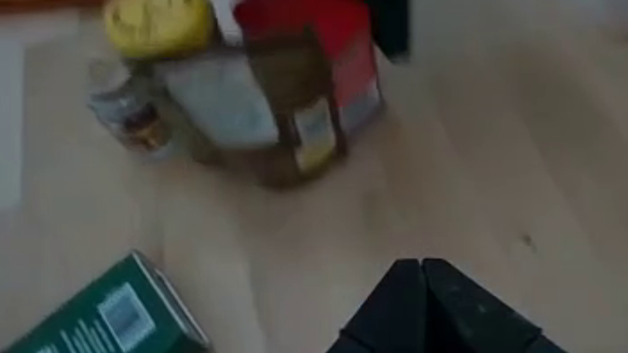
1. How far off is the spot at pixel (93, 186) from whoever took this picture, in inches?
approx. 14.4 inches
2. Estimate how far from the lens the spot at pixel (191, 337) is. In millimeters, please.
approx. 278 millimeters
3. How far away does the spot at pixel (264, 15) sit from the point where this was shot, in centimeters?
approx. 29.3 centimeters
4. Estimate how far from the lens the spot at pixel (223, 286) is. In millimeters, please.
approx. 314 millimeters
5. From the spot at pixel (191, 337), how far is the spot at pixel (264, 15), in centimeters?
approx. 16.1 centimeters
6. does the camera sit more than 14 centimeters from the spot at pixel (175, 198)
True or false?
true
